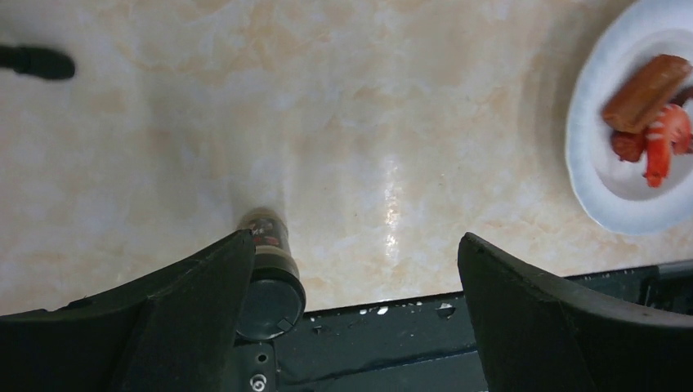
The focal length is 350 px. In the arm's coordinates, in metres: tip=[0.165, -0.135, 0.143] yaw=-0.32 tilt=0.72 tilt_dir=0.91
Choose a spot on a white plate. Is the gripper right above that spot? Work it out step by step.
White plate: pixel (633, 208)
Going straight down, the gripper lands at: (305, 189)
Gap right in the image: about 0.296 m
Gap up in the image: about -0.025 m
Image right, in the arm's axes = (cos(yaw), sin(yaw)) = (cos(-0.32), sin(-0.32)) = (0.949, -0.315)
Image up, in the arm's axes = (-sin(yaw), cos(yaw)) = (0.315, 0.949)
Move = gap right * image right + gap up * image up = 0.296 * (0.949, -0.315) + (-0.025) * (0.315, 0.949) = (0.273, -0.117) m
New position = tip + move = (0.165, -0.135) + (0.273, -0.117) = (0.438, -0.252) m
Distance to move = sqrt(0.273^2 + (-0.117)^2) = 0.297 m
Lined up (within 0.02 m)? 0.297 >= 0.02, so no
